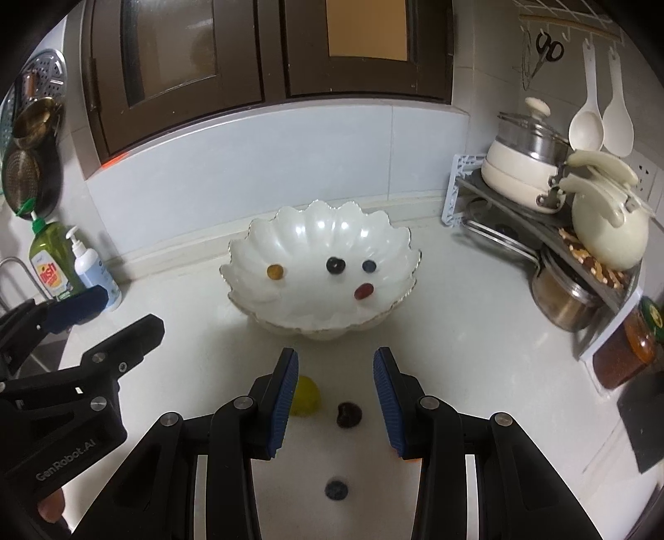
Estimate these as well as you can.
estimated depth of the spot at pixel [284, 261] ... 43 cm
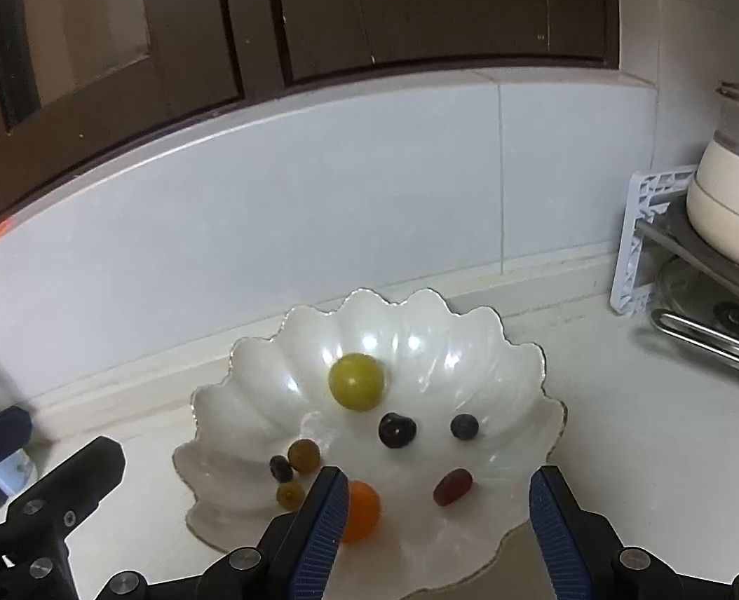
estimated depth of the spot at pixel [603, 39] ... 37 cm
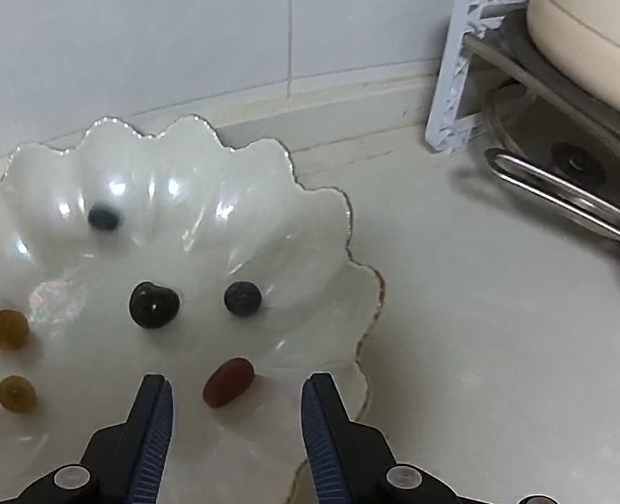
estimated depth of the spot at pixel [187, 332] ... 28 cm
